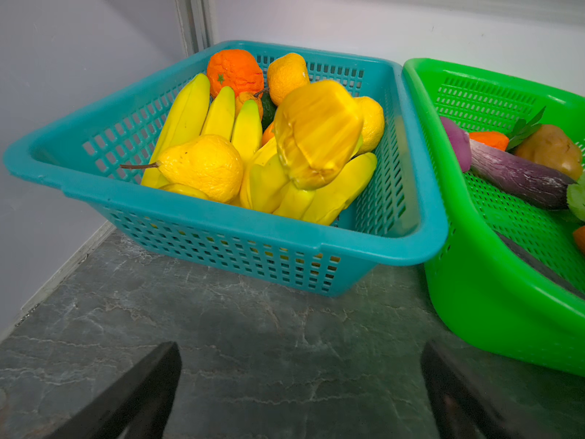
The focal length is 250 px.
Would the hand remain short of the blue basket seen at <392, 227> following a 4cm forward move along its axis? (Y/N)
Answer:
Y
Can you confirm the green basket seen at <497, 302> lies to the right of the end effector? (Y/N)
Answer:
Y
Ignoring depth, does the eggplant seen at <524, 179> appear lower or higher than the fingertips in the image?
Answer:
higher
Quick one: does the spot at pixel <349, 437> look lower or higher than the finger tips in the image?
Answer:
lower
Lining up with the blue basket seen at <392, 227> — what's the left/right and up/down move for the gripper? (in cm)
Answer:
right by 6.5, up by 1.0
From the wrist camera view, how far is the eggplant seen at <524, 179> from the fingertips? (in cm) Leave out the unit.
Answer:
34.3
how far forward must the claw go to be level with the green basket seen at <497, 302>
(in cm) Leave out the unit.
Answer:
3.6
